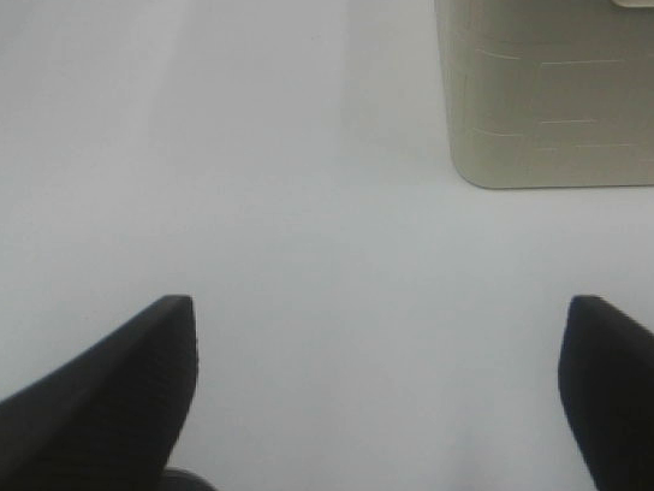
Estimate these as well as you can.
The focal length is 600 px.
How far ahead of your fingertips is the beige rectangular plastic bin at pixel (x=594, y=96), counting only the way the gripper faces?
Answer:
approximately 22.2 centimetres
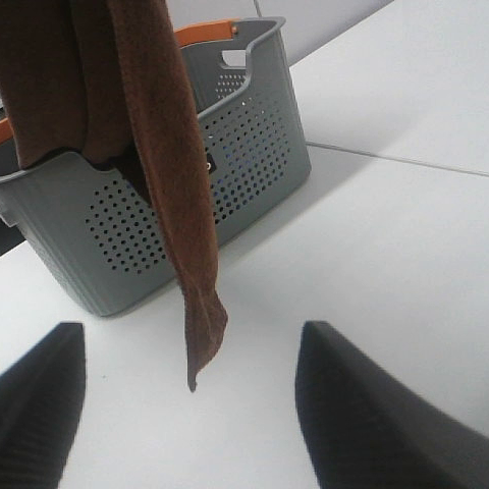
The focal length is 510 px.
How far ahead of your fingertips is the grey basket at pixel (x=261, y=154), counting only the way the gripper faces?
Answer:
approximately 41.1 centimetres
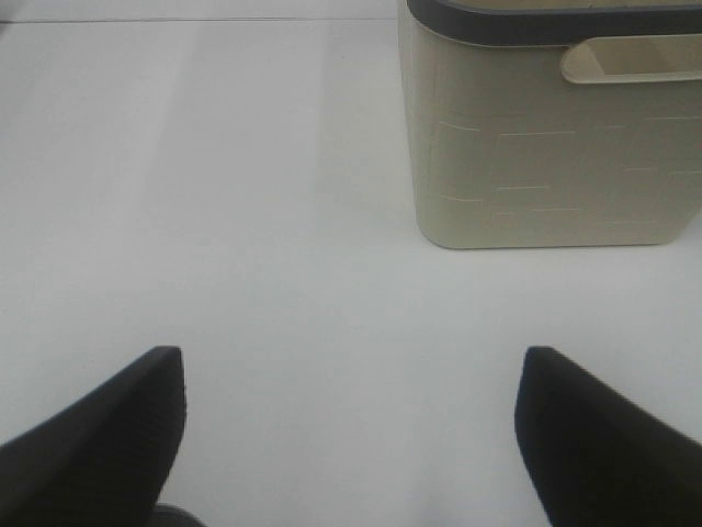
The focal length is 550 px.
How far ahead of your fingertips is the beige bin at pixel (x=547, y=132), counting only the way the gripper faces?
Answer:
approximately 20.6 centimetres
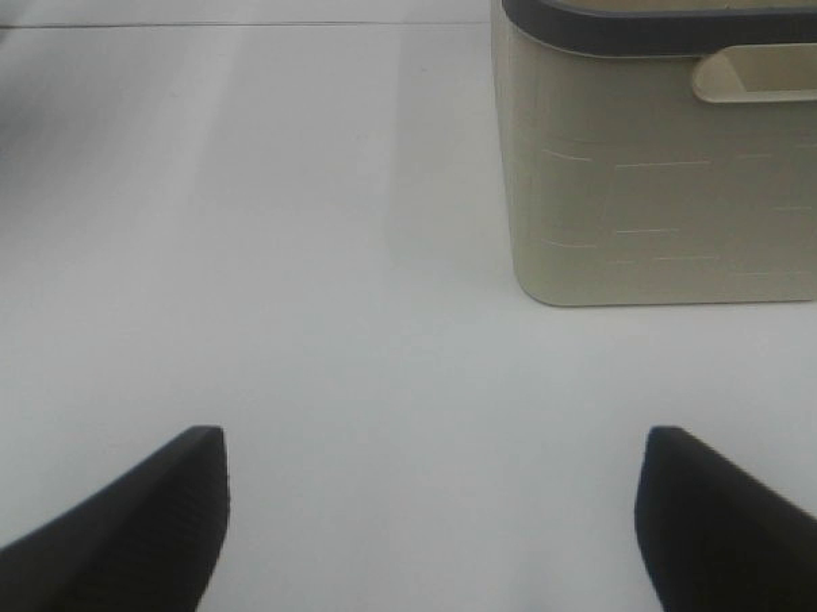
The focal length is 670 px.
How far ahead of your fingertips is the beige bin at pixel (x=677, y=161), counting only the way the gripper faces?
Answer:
approximately 20.5 centimetres
